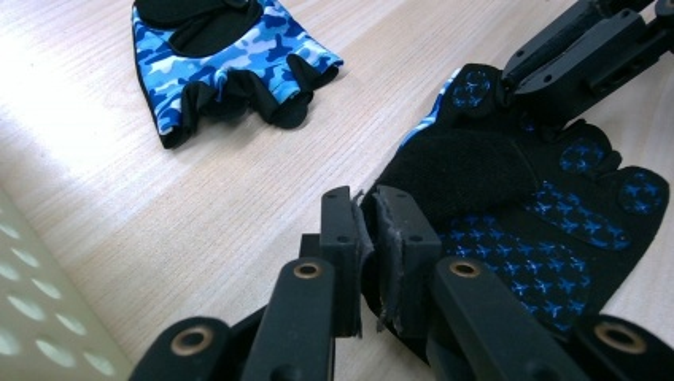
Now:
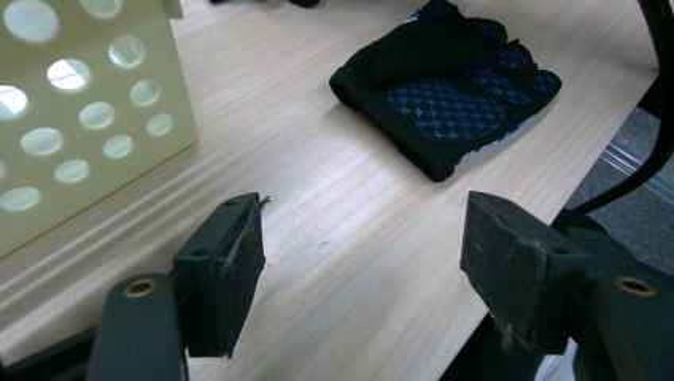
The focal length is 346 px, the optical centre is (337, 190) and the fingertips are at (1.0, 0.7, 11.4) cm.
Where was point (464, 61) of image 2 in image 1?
[508, 192]
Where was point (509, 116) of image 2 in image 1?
[599, 278]
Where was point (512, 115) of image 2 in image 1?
[604, 274]
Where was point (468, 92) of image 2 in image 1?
[522, 235]
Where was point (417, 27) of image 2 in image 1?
[436, 142]
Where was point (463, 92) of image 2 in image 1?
[514, 236]
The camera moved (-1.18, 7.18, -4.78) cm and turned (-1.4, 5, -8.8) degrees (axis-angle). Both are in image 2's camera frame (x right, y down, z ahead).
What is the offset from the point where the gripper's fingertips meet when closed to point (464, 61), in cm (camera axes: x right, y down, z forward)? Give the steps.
Match in image 1: (508, 192)
Lens distortion: small
Without the rotation = (508, 192) rotated by (1.4, -5, 8.8) degrees = (470, 207)
Parallax in y = 207 - 61 = 146 px
Pixels from centre = 207 - 190 = 17 px
Depth = (focal length · move down - pixels from centre · move ahead) / parallax = (346 · 7.18 - 17 · (-4.78)) / 146 = (2484.28 - (-81.26)) / 146 = 2565.54 / 146 = 17.6 cm
Right of the camera = (x - centre x) · depth / focal length = (464 - 337) · 17.6 / 346 = 6.5 cm
Down from the camera = (y - centre y) · depth / focal length = (61 - 190) · 17.6 / 346 = -6.6 cm
Offset = (right, down, depth) - fingertips = (6.5, -6.6, 17.6) - (1.0, 0.7, 11.4) = (5.5, -7.3, 6.2) cm
Between the fingers? no
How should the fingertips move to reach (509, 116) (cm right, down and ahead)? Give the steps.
Match in image 1: (599, 278)
Lens distortion: small
Without the rotation = (599, 278) rotated by (1.4, -5, 8.8) degrees = (538, 299)
Parallax in y = 299 - 116 = 183 px
Pixels from centre = 299 - 190 = 109 px
Depth = (focal length · move down - pixels from centre · move ahead) / parallax = (346 · 7.18 - 109 · (-4.78)) / 183 = (2484.28 - (-521.02)) / 183 = 3005.3 / 183 = 16.4 cm
Right of the camera = (x - centre x) · depth / focal length = (509 - 337) · 16.4 / 346 = 8.2 cm
Down from the camera = (y - centre y) · depth / focal length = (116 - 190) · 16.4 / 346 = -3.5 cm
Offset = (right, down, depth) - fingertips = (8.2, -3.5, 16.4) - (1.0, 0.7, 11.4) = (7.2, -4.2, 5.0) cm
Between the fingers? no
